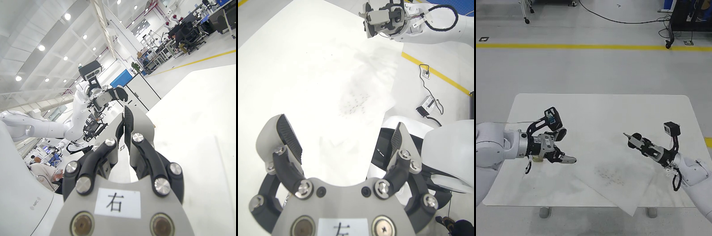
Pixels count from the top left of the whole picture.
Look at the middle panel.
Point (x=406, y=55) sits 61.5 inches from the camera.
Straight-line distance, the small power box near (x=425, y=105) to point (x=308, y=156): 56.4 inches.
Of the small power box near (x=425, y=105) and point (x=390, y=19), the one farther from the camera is the small power box near (x=425, y=105).
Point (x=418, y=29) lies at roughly 12.6 inches from the camera.
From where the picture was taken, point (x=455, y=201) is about 47.6 inches away.
